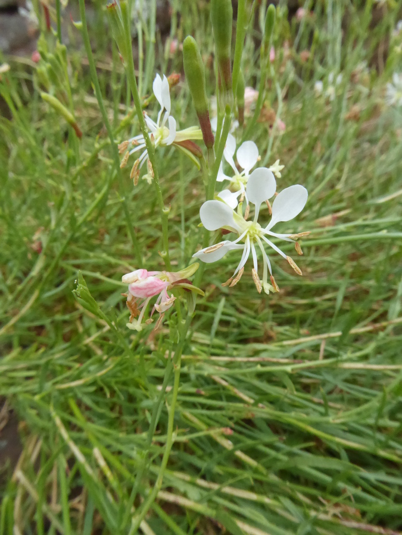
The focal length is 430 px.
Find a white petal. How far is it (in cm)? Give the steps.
Position in the image: (217, 252)
Opposite edges: (193, 257), (243, 245)
Apparent size = √((243 − 193)² + (257 − 245)²) = 51 px
Real size ≈ 1.1 cm
Distance from the camera = focal length × real size ÷ apparent size = 430 × 1.1 ÷ 51 = 9.3 cm
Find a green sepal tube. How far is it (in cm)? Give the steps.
Position in the image: (197, 86)
Opposite edges: (187, 36), (210, 148)
Apparent size = √((210 − 187)² + (148 − 36)²) = 114 px
Real size ≈ 2.3 cm
Distance from the camera = focal length × real size ÷ apparent size = 430 × 2.3 ÷ 114 = 8.7 cm
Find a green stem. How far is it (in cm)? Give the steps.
Position in the image: (149, 142)
Opposite edges: (125, 16), (170, 268)
Apparent size = √((170 − 125)² + (268 − 16)²) = 256 px
Real size ≈ 5.1 cm
Distance from the camera = focal length × real size ÷ apparent size = 430 × 5.1 ÷ 256 = 8.6 cm
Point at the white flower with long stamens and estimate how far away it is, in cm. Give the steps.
Position in the image: (254, 228)
Opposite edges: (225, 284), (296, 184)
Apparent size = √((296 − 225)² + (284 − 184)²) = 123 px
Real size ≈ 2.6 cm
Distance from the camera = focal length × real size ÷ apparent size = 430 × 2.6 ÷ 123 = 9.1 cm
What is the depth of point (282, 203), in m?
0.093
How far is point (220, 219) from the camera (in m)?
0.087
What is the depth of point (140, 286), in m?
0.087
